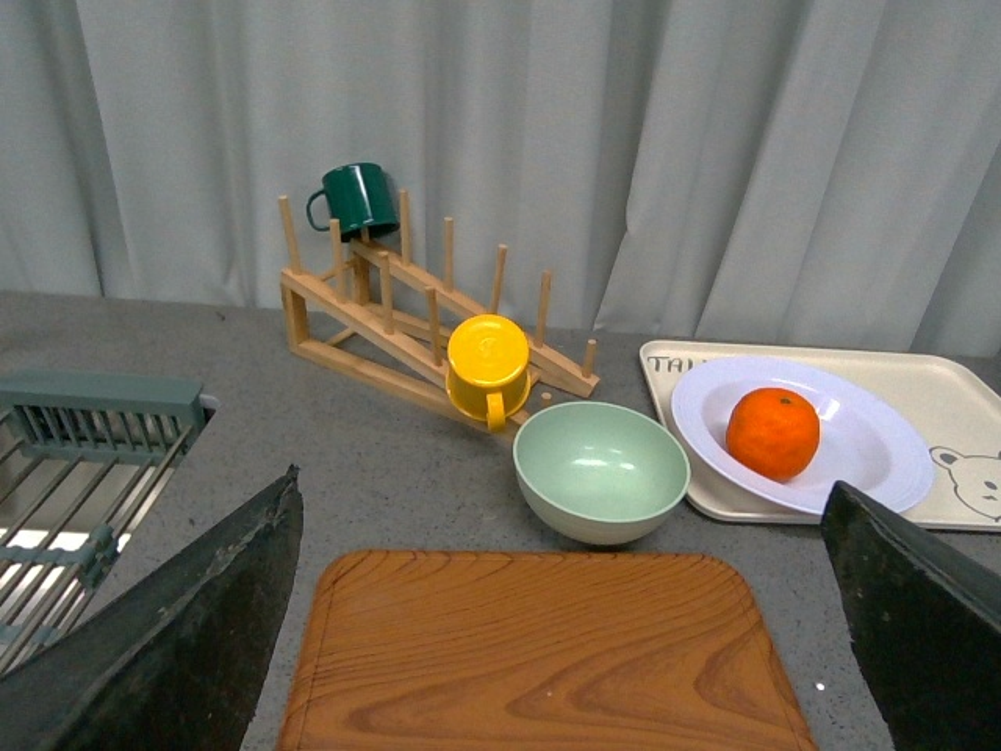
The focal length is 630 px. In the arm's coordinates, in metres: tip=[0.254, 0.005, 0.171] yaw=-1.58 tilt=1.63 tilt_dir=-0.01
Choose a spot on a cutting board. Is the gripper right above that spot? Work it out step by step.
Cutting board: pixel (435, 650)
Going straight down, the gripper lands: below the image
Offset right in the image ≈ -0.042 m
Offset up in the image ≈ 0.191 m
Image right, in the arm's axes = (cos(yaw), sin(yaw)) = (cos(-1.58), sin(-1.58)) = (-0.009, -1.000)
Image up, in the arm's axes = (-sin(yaw), cos(yaw)) = (1.000, -0.009)
Move = offset right × image right + offset up × image up = -0.042 × (-0.009, -1.000) + 0.191 × (1.000, -0.009) = (0.191, 0.040) m
Target = tip + move = (0.254, 0.005) + (0.191, 0.040) = (0.445, 0.045) m
Distance to move = √(0.191² + 0.040²) = 0.195 m
Lined up (within 0.02 m)? 0.195 ≥ 0.02, so no
